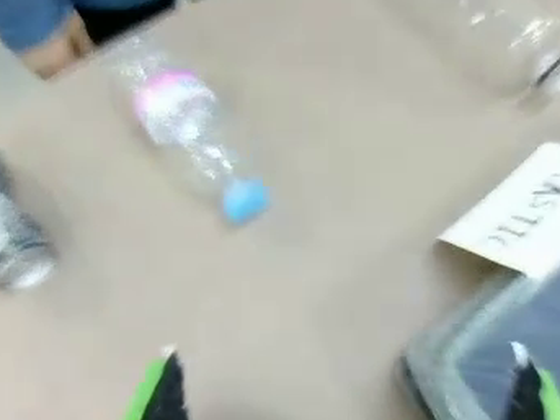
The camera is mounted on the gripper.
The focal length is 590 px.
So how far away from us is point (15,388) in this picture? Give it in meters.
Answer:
About 0.379 m
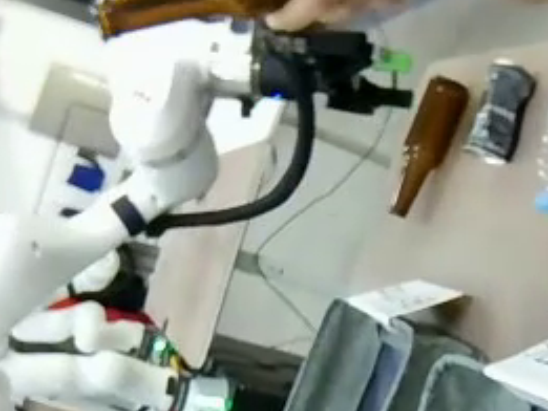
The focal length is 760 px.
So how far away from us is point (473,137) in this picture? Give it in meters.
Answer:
About 0.839 m
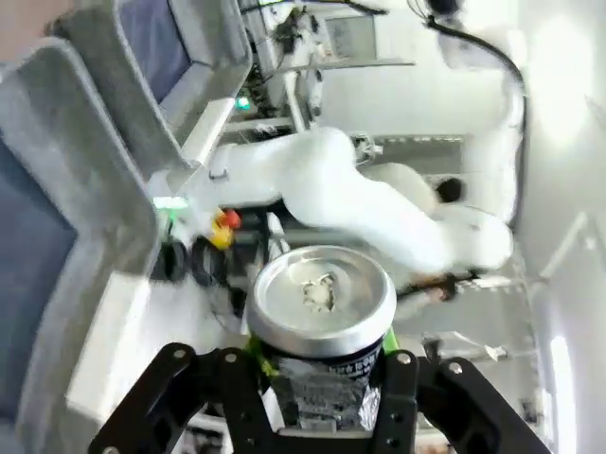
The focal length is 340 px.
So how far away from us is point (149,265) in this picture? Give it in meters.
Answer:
About 0.273 m
